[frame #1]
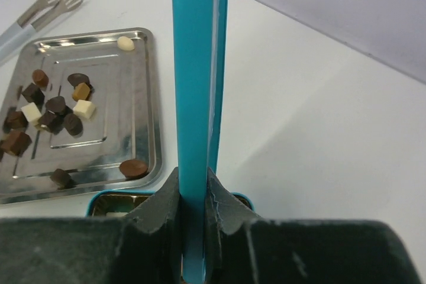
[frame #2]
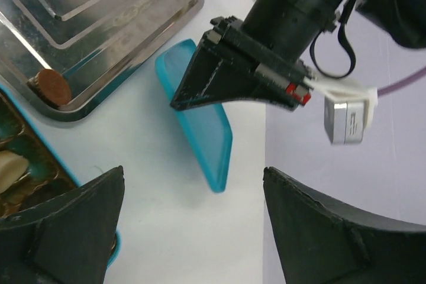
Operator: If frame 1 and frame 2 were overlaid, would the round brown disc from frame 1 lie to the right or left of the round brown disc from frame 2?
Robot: right
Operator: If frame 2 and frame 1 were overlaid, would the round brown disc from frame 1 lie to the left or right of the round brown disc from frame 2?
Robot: right
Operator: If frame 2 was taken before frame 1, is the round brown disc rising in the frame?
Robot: no
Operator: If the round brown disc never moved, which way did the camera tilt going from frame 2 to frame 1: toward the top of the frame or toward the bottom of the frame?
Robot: toward the top of the frame
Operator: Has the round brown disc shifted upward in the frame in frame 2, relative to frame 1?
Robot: yes
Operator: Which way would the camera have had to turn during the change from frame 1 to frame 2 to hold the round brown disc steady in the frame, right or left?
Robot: left
